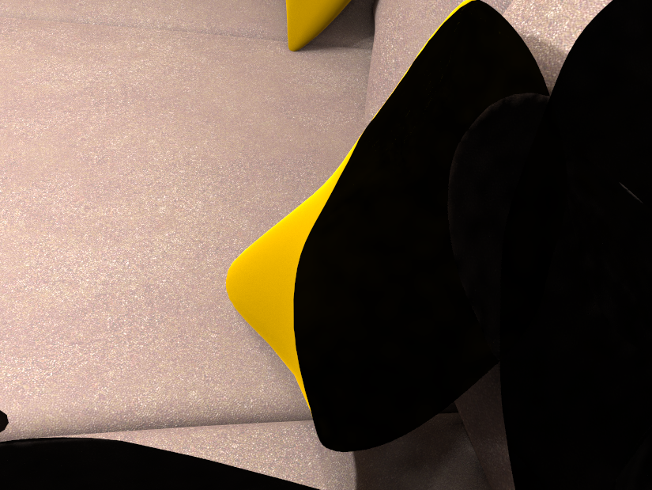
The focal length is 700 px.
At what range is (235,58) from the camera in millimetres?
1519

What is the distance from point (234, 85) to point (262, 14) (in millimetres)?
344

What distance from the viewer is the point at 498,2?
1277 mm

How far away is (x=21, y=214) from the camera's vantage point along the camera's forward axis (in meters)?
1.07

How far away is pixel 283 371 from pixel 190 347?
133mm

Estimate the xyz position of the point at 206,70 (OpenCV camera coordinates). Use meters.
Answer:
(-0.25, -0.36, 1.45)

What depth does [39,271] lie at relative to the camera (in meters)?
1.00

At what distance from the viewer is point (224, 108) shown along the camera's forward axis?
135cm

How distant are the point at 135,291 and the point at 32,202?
0.24m

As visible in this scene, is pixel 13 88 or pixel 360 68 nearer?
pixel 13 88

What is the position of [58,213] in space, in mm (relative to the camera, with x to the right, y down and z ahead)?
(-412, -49, 1079)

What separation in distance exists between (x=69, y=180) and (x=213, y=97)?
0.36 metres

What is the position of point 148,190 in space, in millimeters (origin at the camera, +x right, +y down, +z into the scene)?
(-290, -89, 1142)

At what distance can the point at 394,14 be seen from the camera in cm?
144

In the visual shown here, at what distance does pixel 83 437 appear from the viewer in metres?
0.86

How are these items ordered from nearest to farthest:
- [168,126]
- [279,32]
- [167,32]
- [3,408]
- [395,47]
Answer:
[3,408], [168,126], [395,47], [167,32], [279,32]

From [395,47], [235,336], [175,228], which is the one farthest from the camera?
[395,47]

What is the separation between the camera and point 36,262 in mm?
1012

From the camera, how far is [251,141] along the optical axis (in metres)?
1.29

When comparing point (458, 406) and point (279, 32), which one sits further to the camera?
point (279, 32)

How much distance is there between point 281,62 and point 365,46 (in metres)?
0.28

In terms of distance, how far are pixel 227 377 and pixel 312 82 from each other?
780 millimetres

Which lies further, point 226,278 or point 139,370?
point 226,278
